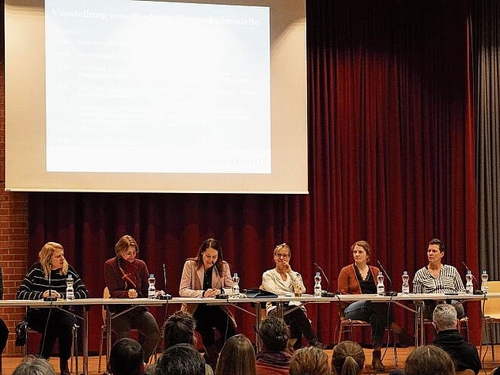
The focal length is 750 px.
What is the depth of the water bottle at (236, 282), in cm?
605.9
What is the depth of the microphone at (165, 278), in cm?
572.1
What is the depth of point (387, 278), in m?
7.23
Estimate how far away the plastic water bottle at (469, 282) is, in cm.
619.7
